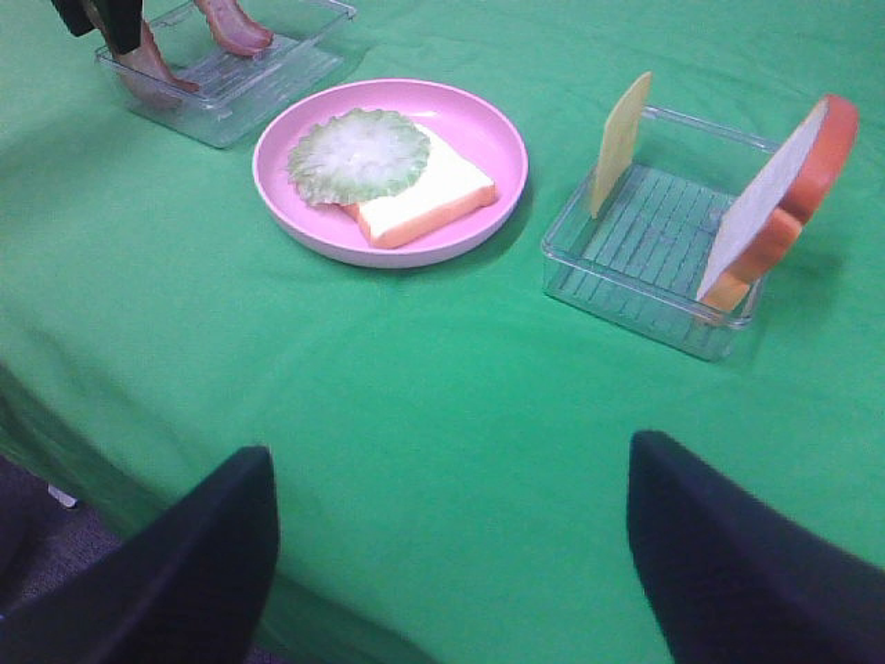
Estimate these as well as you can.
Based on this wrist cam shot, is the top bread slice at (452, 187) left of where the TCP is now?
No
tcp to the top bread slice at (452, 187) along the approach axis, how far
40.7 centimetres
